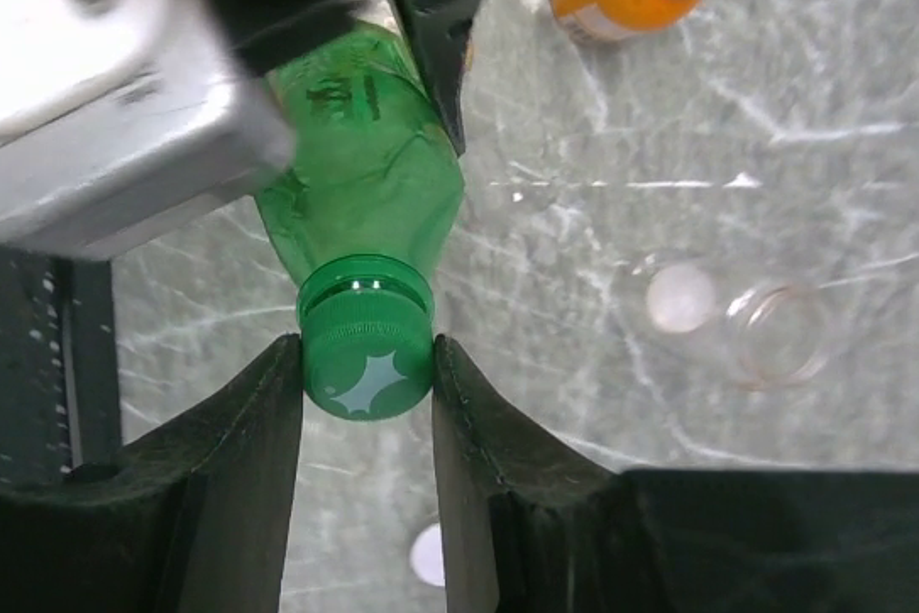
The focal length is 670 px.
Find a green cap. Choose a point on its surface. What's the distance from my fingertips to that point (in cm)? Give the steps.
Where the fingertips would meet: pixel (366, 353), depth ≈ 14.9 cm
Green cap: pixel (368, 334), depth ≈ 13.6 cm
Ahead = object depth − fingertip depth = 13.6 − 14.9 = -1.3 cm
Right of the fingertips ≈ 0.1 cm
Down from the fingertips ≈ -0.5 cm
Distance = √(ahead² + right² + down²) = √((-1.3)² + 0.1² + (-0.5)²) = 1.4 cm
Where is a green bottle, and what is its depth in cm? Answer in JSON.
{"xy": [361, 215], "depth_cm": 16.6}
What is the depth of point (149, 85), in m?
0.080
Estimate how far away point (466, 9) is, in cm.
16.1
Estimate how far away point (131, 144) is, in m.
0.080
